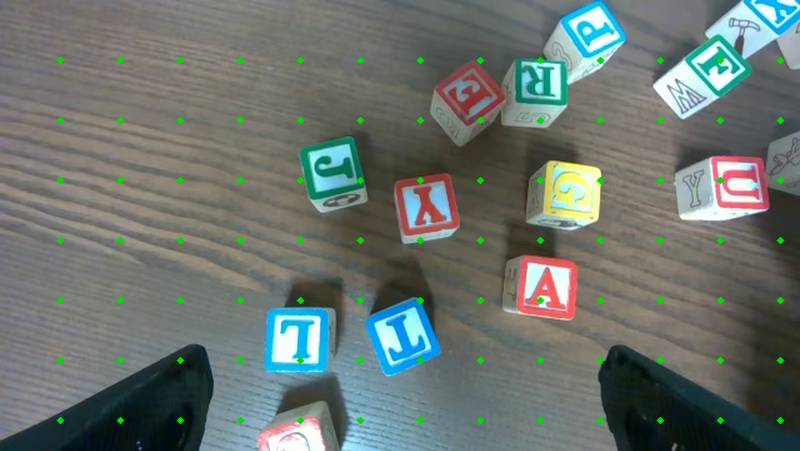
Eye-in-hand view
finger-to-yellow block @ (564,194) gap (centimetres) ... 16
